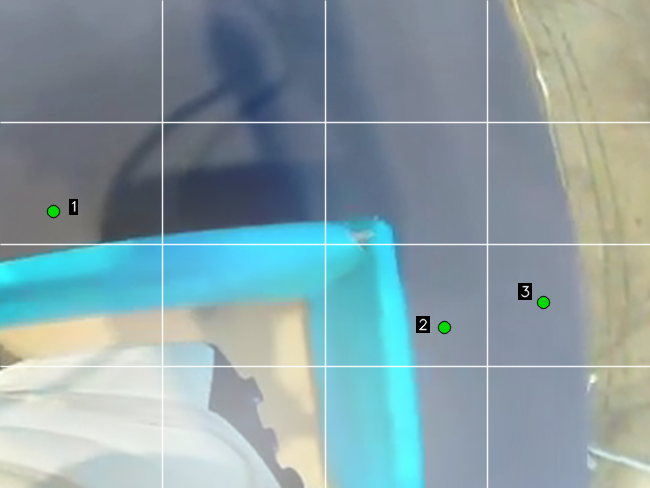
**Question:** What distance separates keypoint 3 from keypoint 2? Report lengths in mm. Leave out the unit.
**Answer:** 94

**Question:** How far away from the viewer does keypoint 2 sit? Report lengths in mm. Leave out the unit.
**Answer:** 284

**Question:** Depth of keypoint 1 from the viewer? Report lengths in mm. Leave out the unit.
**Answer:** 248

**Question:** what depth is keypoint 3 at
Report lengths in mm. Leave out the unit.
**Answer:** 305

